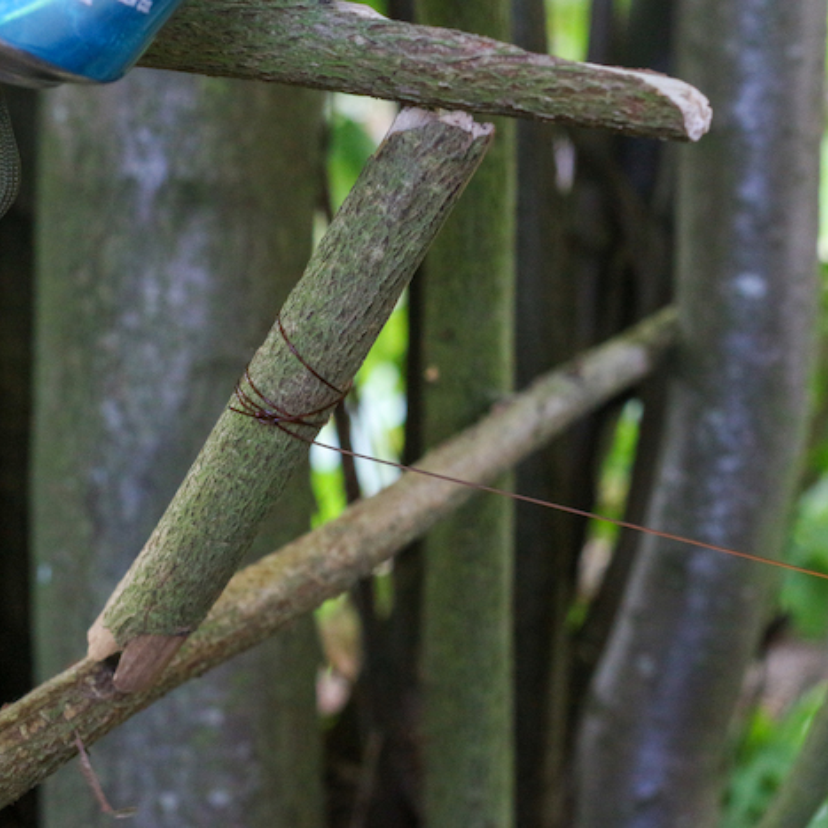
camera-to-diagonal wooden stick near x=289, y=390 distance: 10.8 inches
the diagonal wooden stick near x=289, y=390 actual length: 4.4 inches
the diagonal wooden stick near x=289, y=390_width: 0.6 inches
